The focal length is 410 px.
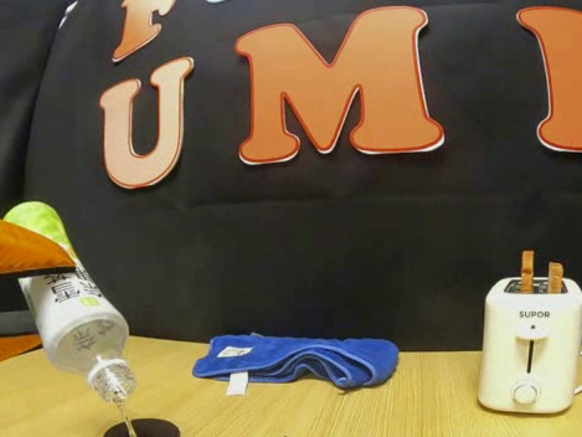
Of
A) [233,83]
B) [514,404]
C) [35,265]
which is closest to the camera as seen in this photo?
[35,265]

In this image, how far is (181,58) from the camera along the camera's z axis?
85.0 cm

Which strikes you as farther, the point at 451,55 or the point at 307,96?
the point at 307,96

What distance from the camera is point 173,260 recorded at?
81.7 centimetres

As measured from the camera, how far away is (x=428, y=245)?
60.9 centimetres

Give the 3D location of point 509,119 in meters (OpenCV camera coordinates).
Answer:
(0.333, -0.186, 0.534)

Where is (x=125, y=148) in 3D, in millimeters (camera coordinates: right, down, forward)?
(-400, -202, 894)

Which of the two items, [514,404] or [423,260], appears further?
[423,260]

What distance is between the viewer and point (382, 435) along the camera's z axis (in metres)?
0.367

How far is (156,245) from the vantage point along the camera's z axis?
0.835 meters

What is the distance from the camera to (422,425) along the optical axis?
37.4cm

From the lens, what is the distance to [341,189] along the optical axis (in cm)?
67.0

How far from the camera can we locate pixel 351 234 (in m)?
0.665

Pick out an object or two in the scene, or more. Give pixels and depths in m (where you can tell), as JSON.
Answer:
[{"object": "water bottle", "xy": [73, 315]}, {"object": "coaster", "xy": [147, 432], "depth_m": 0.395}]

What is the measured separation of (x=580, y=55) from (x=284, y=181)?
58.1 cm

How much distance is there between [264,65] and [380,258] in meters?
0.485

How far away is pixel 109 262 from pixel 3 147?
0.615 metres

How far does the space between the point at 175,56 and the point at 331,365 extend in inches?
32.98
